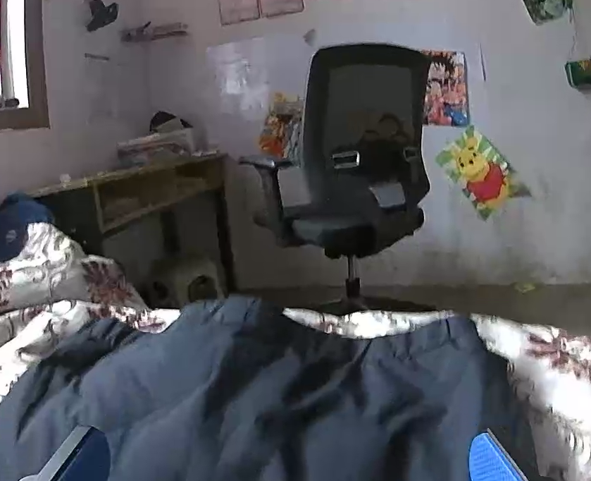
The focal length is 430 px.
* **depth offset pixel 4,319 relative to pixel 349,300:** -0.79 metres
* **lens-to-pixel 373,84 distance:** 1.14 metres
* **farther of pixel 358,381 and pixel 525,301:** pixel 525,301
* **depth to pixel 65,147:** 1.43 metres
